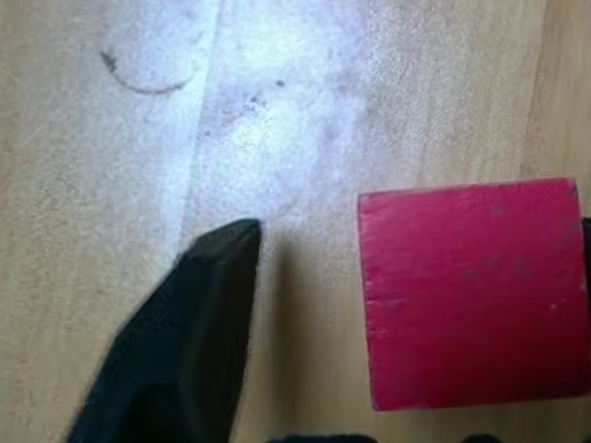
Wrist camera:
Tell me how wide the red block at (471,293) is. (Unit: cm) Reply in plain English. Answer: The red block at (471,293) measures 3.9 centimeters across.
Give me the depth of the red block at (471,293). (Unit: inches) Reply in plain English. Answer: The red block at (471,293) lies at roughly 3.9 inches from the camera.
